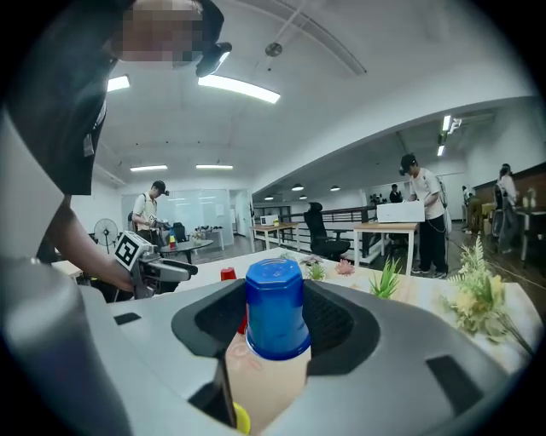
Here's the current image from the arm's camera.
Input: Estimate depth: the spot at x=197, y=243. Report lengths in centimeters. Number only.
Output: 165.1
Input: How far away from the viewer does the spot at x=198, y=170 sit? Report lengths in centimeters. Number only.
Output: 460.5
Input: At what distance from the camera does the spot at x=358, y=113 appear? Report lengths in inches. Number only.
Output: 65.4
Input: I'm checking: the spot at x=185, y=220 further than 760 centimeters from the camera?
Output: nope
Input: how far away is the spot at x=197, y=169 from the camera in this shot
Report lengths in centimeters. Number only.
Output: 458.9
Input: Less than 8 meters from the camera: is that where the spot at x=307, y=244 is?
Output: yep
